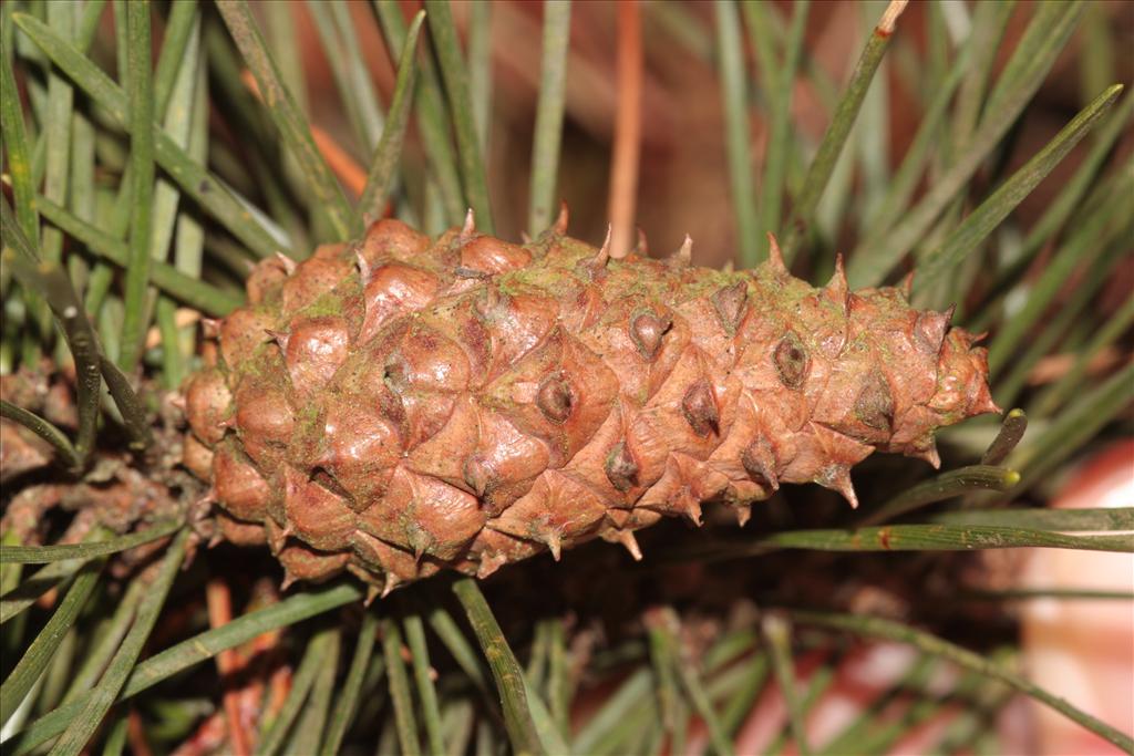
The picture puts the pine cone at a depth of one hundred five millimetres.
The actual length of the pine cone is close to fifty-seven millimetres.
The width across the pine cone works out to twenty-two millimetres.
